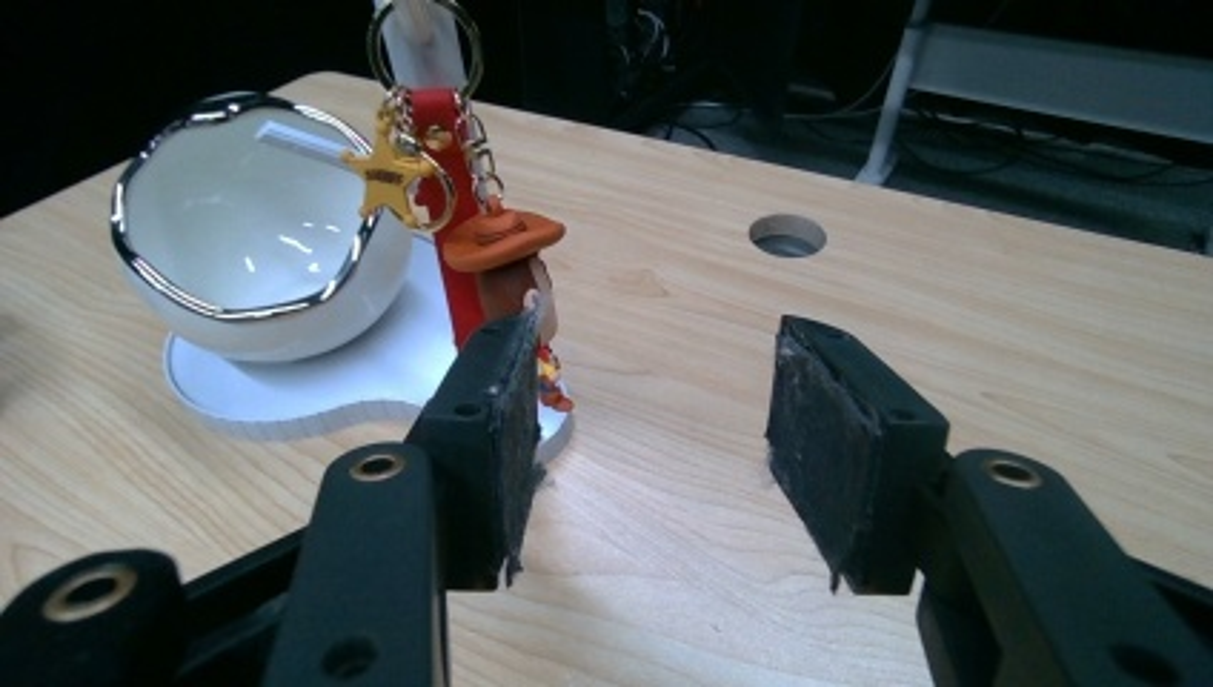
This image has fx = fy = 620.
Okay, and how long is the orange hat? Reply in plain English. -> My estimate is 3.0 cm.
So how far is the white bowl @ (x=264, y=270) from the orange hat @ (x=502, y=236)? Reply in plain English. -> Roughly 23.0 cm.
Which of the white bowl and the orange hat is the camera farther from? Reply in plain English. -> The white bowl is deeper.
